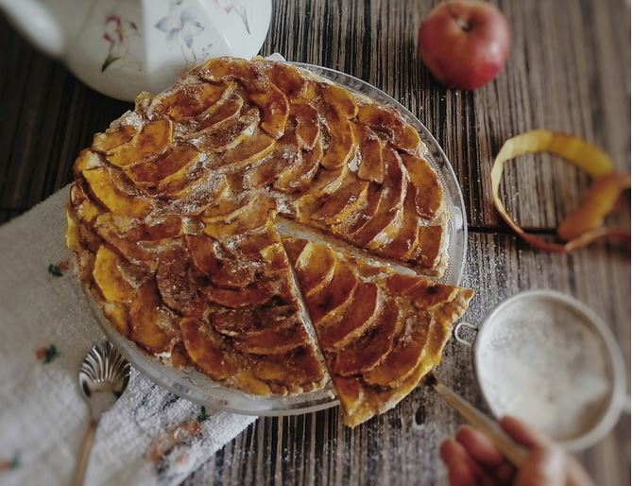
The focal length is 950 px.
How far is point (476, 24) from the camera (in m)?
0.79
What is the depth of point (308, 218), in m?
0.72
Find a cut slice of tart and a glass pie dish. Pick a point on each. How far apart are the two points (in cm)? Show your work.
Cut slice of tart: at (374, 325), depth ≈ 68.5 cm
Glass pie dish: at (326, 394), depth ≈ 68.6 cm
Gap in the image plane ≈ 6.1 cm
Depth gap = 68.6 − 68.5 = 0.1 cm
Straight-line distance = √(gap in the image plane² + depth gap²) = √(6.1² + 0.1²) = 6.1 cm
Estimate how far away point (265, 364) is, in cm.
68.1
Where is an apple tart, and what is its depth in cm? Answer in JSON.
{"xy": [243, 222], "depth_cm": 71.4}
